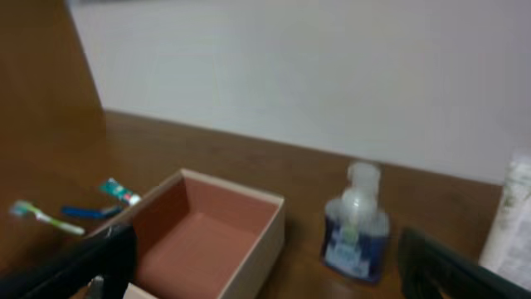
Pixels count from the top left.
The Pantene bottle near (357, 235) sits 26.6 cm from the gripper's fingertips.
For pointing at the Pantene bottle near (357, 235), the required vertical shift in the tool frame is down.
